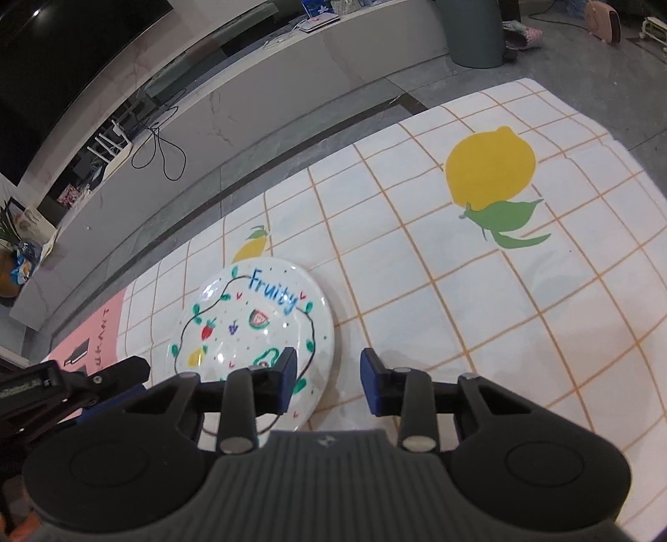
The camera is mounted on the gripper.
How much distance separates the camera from the long white counter at (x=249, y=84)?
Answer: Roughly 93.8 cm.
Find the lemon-print tablecloth. Give the pixel, then the depth in centimeters.
Answer: (x=458, y=292), 16.7 cm
Give me the depth of the white plate.
Answer: Around 20.4 cm.
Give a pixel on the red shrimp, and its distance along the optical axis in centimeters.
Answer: I can't answer that: there isn't a red shrimp in the photo.
Camera-to-grey bin range?
Answer: Approximately 74.1 cm.
